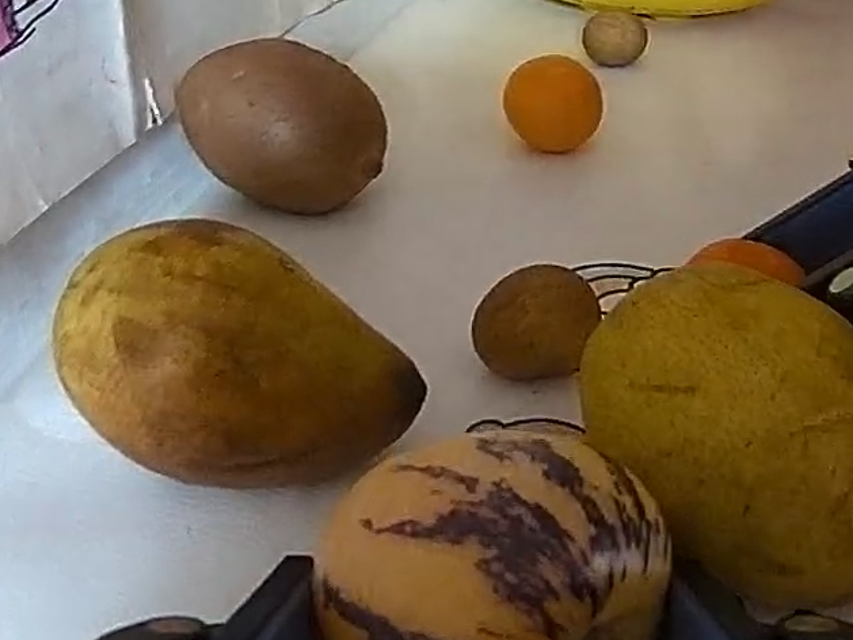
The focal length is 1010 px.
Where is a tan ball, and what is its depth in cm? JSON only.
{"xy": [613, 37], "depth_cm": 41.1}
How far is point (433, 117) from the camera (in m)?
0.372
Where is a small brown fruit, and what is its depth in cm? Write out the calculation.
Pixel: (536, 322)
Edges: (508, 382), (559, 266)
Apparent size = sqrt((559 - 508)**2 + (382 - 266)**2) = 127 px
Real size ~ 2.9 cm
Depth = focal length * real size / apparent size = 1010 * 2.9 / 127 = 23.1 cm
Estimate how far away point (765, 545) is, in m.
0.152
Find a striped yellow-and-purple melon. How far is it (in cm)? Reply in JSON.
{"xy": [495, 593], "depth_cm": 12.1}
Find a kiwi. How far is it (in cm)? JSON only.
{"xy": [285, 125], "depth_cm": 28.1}
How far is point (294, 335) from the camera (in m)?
0.186
